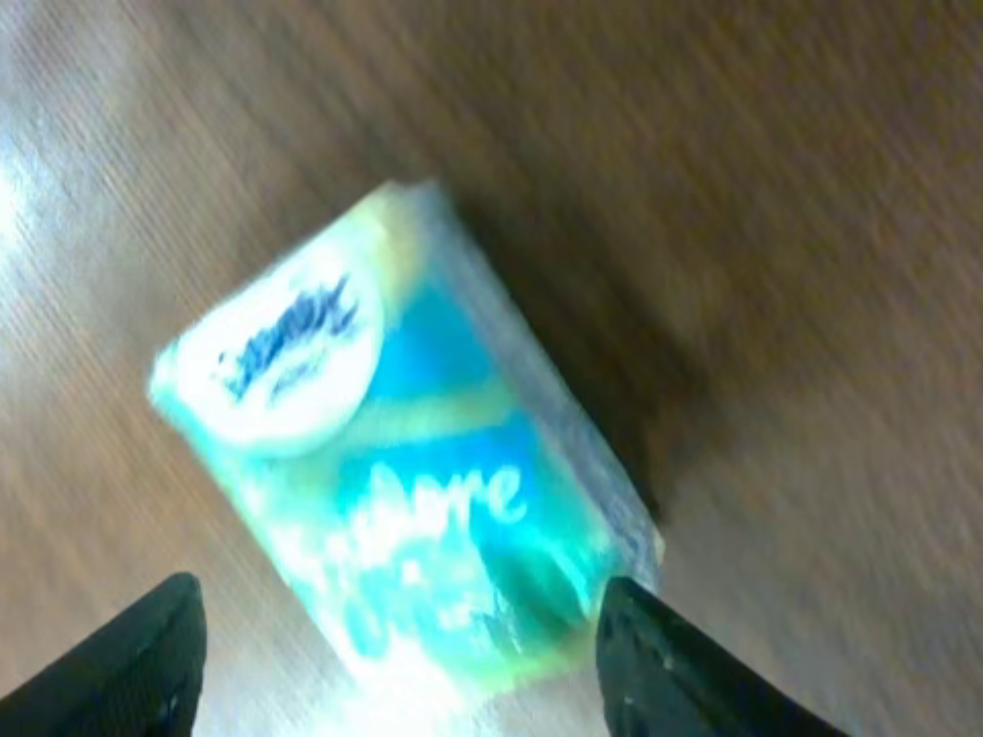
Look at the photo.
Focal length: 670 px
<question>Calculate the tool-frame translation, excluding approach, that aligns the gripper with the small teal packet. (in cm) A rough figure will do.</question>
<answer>left: 0, up: 3</answer>
